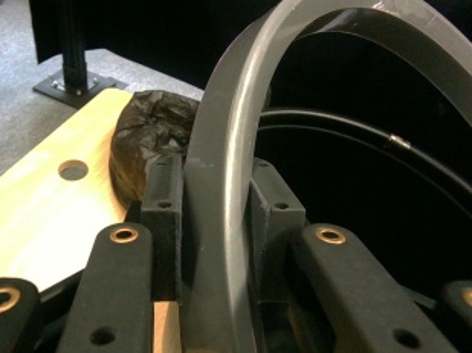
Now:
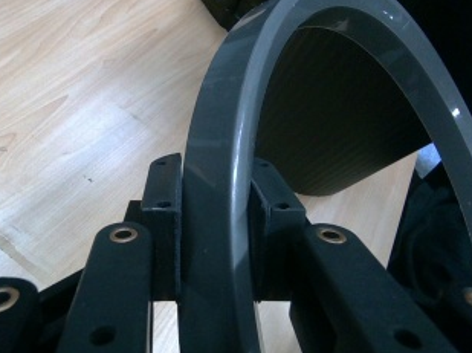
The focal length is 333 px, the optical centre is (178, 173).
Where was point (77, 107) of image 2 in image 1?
out of view
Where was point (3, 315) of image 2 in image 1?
on the gripper
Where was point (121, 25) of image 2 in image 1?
[39, 275]
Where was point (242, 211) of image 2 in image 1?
moved
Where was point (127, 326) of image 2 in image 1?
on the gripper
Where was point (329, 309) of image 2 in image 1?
on the gripper
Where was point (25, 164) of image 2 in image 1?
out of view
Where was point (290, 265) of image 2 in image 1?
on the gripper
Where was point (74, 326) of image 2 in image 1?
on the gripper
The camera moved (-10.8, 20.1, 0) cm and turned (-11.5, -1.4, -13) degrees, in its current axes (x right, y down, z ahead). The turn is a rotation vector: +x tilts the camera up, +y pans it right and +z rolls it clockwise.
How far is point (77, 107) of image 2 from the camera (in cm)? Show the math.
Same point in image 1: out of view, so can't triangulate
Depth ≈ 36.5 cm
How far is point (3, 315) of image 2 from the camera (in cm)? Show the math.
Same point in image 1: it moves with the camera, so can't triangulate
Depth ≈ 5.4 cm
